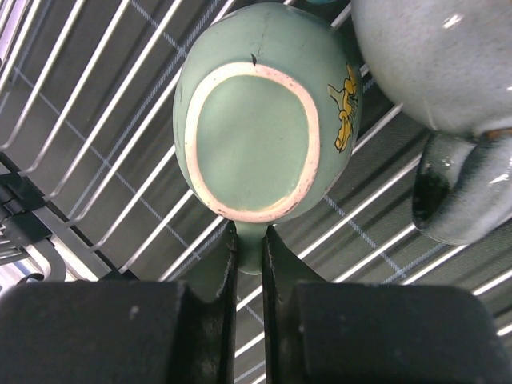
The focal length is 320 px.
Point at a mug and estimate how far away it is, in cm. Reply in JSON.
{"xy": [267, 110], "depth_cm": 9.3}
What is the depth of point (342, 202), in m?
0.204
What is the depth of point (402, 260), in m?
0.203
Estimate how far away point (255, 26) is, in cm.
9.8
